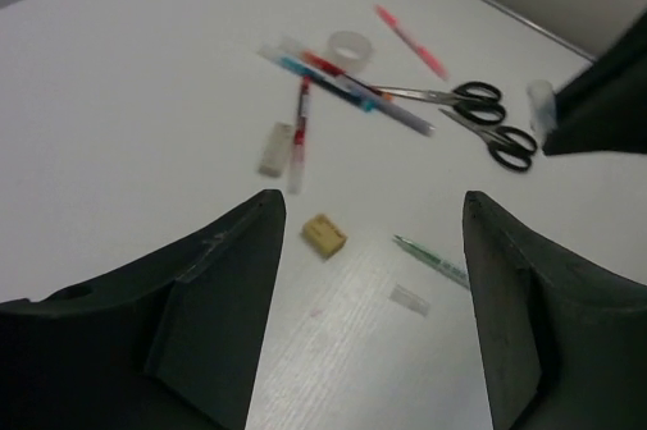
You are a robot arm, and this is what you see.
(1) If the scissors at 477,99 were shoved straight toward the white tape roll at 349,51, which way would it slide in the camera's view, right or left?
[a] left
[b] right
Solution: a
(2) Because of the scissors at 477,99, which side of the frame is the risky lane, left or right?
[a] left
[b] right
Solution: b
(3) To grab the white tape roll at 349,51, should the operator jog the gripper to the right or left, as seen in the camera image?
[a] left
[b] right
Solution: a
